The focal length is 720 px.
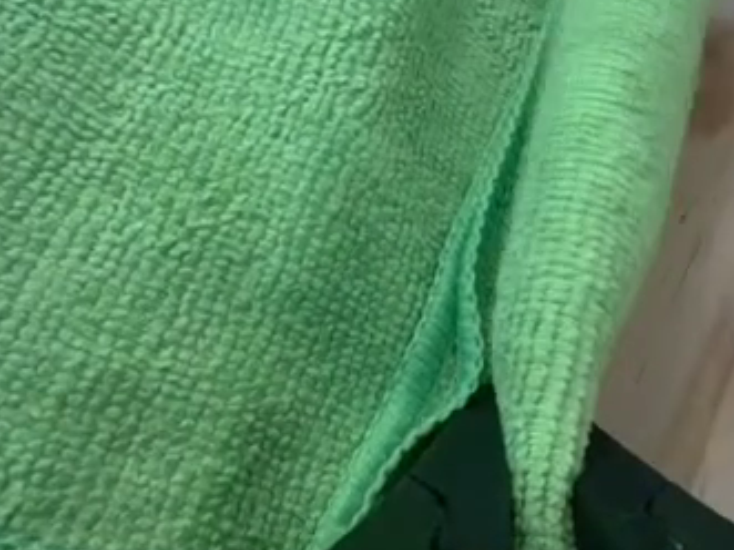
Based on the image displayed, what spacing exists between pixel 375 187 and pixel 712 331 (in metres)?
0.07

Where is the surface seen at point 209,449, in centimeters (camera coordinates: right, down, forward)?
(-2.0, 2.3, 9.7)

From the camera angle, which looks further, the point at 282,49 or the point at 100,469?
the point at 282,49

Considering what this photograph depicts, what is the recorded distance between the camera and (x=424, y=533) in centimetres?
6.3

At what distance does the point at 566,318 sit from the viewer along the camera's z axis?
8.9cm

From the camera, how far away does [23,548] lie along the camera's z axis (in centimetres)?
8.6

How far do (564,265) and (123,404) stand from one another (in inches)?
2.34

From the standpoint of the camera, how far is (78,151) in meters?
0.10

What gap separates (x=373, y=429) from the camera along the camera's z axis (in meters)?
0.10

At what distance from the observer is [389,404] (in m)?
0.11

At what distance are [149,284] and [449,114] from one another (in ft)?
0.19

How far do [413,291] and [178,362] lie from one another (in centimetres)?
3.7

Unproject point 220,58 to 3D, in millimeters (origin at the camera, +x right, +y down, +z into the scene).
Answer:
(-21, -32, 113)

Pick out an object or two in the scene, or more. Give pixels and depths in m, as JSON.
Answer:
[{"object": "towel", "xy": [551, 440], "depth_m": 0.080}]

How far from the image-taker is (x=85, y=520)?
0.292ft

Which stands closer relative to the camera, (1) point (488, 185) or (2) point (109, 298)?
(2) point (109, 298)

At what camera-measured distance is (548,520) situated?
0.07m
